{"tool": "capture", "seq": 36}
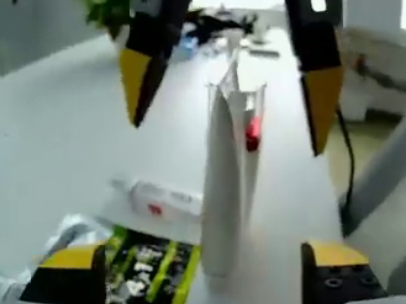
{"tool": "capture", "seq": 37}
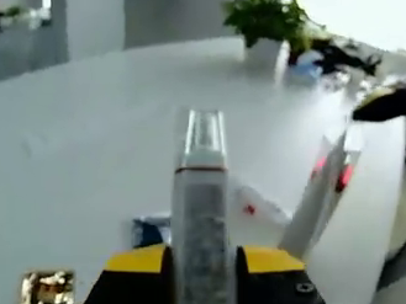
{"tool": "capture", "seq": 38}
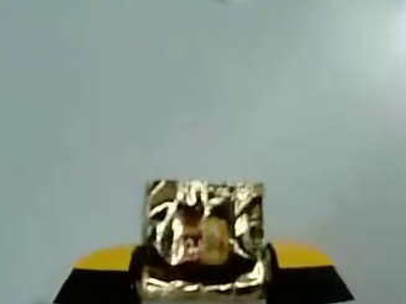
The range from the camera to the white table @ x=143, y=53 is one hundred eighty-seven millimetres.
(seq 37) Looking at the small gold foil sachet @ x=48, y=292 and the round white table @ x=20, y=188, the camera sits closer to the small gold foil sachet.
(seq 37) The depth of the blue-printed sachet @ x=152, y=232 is three hundred thirteen millimetres.
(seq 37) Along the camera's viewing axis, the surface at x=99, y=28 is two thousand three hundred eighty-one millimetres out.
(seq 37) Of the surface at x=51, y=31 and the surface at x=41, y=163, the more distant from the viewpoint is the surface at x=51, y=31.
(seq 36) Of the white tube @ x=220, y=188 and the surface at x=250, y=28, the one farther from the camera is the surface at x=250, y=28.
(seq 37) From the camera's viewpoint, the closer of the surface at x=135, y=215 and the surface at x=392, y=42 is the surface at x=135, y=215.
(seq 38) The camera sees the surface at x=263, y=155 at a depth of one hundred fifty-two millimetres.
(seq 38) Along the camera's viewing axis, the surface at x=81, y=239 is one hundred twenty-seven millimetres out.
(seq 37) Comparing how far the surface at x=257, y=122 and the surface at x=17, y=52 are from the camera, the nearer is the surface at x=257, y=122.
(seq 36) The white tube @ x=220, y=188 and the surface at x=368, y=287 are eighty-five millimetres apart.
